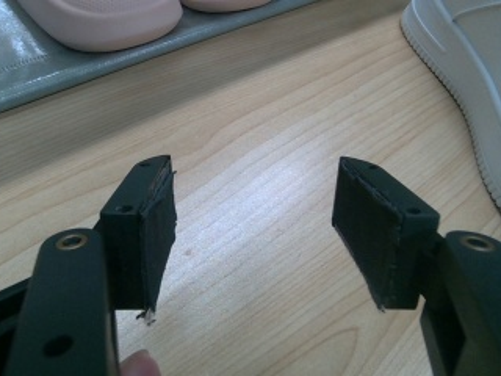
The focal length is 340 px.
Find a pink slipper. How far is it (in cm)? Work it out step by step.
Pixel: (93, 25)
Edges: (39, 25), (174, 25)
Size in the image = 174 - 39 = 135 px
Actual size: about 8.0 cm
Distance from the camera = focal length * actual size / size in the image = 340 * 8.0 / 135 = 20.1 cm
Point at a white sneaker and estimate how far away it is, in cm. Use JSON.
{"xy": [487, 43], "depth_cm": 22.0}
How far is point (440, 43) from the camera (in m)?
0.254
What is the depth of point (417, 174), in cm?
21.2
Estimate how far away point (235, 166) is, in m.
0.192
